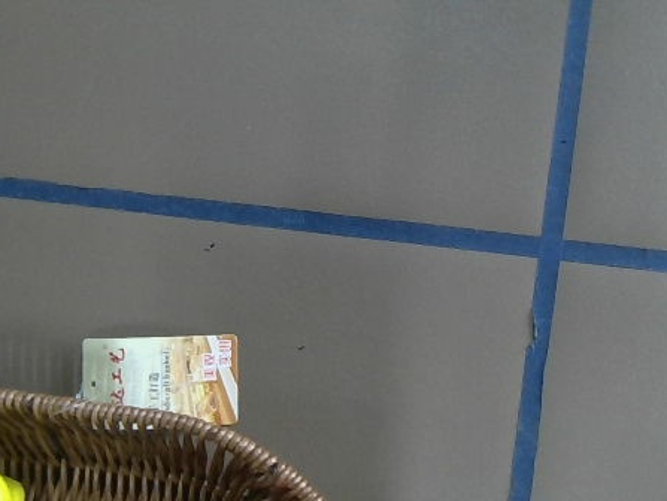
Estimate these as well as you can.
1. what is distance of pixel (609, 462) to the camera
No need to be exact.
304 millimetres.
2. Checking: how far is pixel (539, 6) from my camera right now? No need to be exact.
321 millimetres.
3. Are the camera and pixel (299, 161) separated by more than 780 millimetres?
No.
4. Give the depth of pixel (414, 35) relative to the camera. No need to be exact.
329 millimetres.
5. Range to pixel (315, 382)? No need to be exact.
326 millimetres.
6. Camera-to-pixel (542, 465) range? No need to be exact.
308 millimetres.
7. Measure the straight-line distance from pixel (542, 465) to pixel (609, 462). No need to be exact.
31 millimetres.
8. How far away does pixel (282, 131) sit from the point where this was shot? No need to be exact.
335 millimetres.
